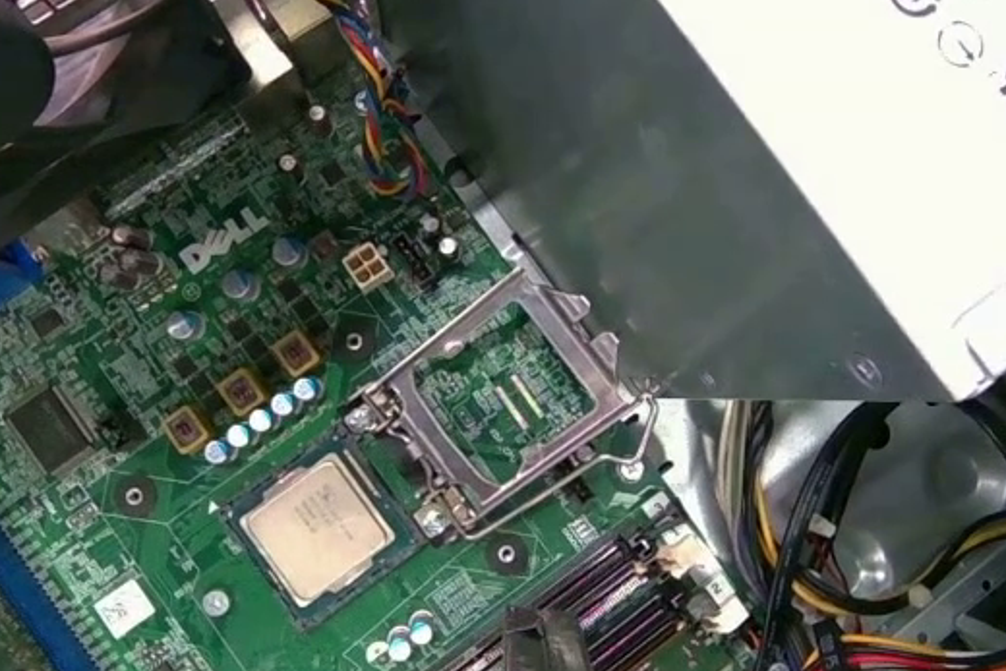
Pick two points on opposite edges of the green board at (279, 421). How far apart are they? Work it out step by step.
True size ≈ 15.8 cm
Edges: (47, 589), (502, 260)
Size in the image = √((502 − 47)² + (589 − 260)²) = 561 px
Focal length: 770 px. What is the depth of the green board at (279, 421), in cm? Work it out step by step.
Depth = focal length × true size / size in the image = 770 × 15.8 / 561 = 21.7 cm
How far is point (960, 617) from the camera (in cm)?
23.1
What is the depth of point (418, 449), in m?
0.214
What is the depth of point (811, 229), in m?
0.089
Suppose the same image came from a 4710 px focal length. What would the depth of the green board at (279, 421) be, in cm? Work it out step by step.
Depth = focal length × true size / size in the image = 4710 × 15.8 / 561 = 132.7 cm
